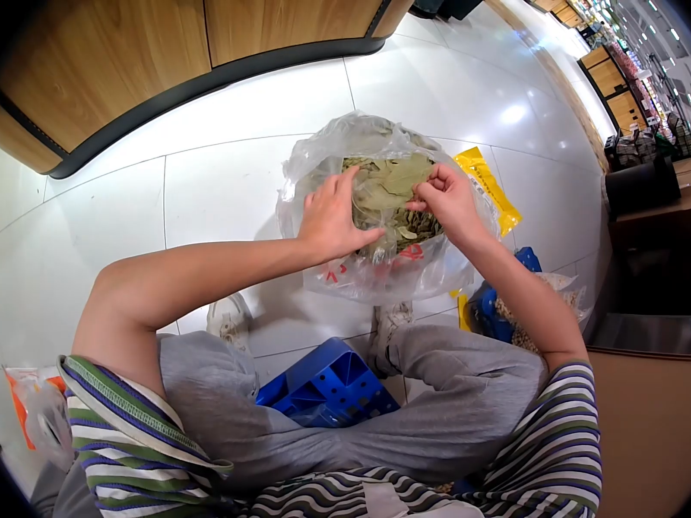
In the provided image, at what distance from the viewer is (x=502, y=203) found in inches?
32.95

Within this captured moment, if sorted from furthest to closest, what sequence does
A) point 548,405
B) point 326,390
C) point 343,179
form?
point 326,390, point 343,179, point 548,405

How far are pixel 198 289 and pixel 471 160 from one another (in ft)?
3.029

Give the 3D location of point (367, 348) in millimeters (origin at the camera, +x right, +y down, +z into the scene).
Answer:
(58, 245, 698)

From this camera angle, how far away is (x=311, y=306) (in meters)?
0.663

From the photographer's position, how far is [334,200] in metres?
0.353

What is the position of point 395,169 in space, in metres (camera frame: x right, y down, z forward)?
(0.069, -0.126, 0.352)

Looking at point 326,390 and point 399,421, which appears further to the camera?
point 326,390

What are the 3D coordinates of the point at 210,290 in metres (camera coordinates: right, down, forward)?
(-0.125, 0.029, 0.221)

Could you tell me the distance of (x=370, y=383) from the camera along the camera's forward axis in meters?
0.552

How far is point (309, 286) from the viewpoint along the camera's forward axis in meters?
0.503

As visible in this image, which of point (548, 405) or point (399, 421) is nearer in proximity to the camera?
point (548, 405)

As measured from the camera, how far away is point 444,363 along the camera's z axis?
0.405m

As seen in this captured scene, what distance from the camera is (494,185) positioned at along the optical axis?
32.85 inches

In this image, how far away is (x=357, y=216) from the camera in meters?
0.411

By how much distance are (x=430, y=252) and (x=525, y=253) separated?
1.640 feet

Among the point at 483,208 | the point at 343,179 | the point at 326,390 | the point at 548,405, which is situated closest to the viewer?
the point at 548,405

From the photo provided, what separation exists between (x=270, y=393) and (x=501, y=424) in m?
0.552

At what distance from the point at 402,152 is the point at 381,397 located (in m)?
0.543

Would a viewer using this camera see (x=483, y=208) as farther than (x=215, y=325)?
Yes

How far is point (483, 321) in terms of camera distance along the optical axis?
741 millimetres

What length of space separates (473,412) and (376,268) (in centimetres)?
32.9

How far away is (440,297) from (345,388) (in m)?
0.414
